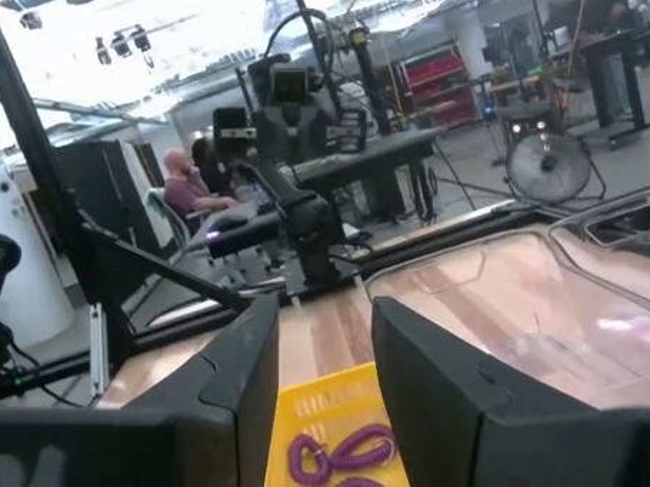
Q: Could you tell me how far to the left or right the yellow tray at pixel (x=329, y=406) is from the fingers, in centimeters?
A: 3.0 cm to the right
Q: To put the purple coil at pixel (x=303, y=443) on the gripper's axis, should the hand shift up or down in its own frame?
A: down
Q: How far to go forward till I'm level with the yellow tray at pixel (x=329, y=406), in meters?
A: 0.228 m
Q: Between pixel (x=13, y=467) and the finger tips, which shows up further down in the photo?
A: pixel (x=13, y=467)
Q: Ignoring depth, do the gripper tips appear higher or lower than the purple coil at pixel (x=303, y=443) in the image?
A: higher
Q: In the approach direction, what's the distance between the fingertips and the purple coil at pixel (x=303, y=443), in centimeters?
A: 20.4 cm
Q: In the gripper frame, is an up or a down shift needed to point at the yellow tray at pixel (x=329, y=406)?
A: down
